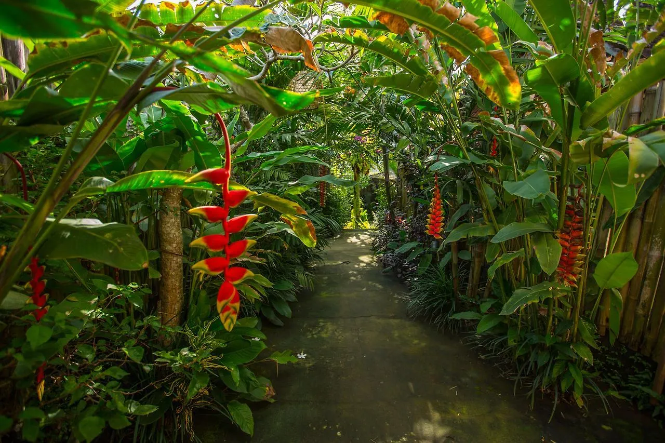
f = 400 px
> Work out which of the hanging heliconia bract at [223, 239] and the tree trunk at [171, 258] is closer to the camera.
The hanging heliconia bract sits closer.
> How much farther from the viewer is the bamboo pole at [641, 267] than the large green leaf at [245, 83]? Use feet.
Just about 5.2ft.
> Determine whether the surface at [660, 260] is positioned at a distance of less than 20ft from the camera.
yes
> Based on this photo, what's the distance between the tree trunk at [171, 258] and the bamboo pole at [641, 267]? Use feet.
9.6ft
